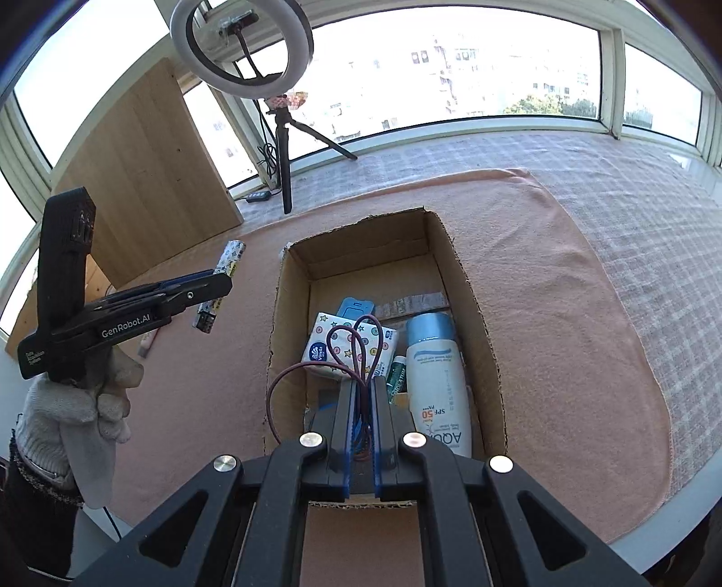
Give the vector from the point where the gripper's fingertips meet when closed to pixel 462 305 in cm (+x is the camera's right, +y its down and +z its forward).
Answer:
(8.5, -4.4, 10.0)

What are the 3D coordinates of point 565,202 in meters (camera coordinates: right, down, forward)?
(0.303, -0.166, 0.310)

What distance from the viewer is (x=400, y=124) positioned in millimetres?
508

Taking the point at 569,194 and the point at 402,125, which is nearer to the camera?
the point at 569,194

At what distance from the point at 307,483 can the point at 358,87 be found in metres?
0.643

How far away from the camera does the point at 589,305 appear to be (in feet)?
0.735

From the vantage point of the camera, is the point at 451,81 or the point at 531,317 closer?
the point at 531,317

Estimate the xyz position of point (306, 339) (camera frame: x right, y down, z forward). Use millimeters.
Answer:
(-60, 29, 295)

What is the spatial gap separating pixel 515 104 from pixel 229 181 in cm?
72.6

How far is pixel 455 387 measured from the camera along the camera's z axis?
0.199 metres

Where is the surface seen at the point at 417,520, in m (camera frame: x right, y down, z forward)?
(0.044, 0.168, 0.178)

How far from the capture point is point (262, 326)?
0.336 m

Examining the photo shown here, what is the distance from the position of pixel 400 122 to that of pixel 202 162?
41.9 cm

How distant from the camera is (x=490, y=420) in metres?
0.176

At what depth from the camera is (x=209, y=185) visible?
0.442 meters

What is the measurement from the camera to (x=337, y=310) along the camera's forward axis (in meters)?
0.308

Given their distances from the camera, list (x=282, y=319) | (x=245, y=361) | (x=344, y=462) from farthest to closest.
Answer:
(x=245, y=361) → (x=282, y=319) → (x=344, y=462)

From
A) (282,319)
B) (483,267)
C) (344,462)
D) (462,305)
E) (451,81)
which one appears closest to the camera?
(344,462)

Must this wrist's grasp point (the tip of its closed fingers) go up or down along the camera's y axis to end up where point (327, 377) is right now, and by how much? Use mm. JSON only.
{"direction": "down", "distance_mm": 22}

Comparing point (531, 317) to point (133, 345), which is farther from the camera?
point (133, 345)

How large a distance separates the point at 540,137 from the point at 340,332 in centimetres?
60.2

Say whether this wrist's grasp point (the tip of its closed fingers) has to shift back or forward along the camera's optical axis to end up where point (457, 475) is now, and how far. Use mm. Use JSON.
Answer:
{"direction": "back", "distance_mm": 69}

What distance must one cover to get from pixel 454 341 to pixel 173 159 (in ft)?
1.890

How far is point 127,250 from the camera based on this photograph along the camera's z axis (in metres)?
0.525

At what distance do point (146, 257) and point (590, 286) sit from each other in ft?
2.874

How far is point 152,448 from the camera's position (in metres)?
0.280

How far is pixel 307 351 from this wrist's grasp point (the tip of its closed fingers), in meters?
0.120
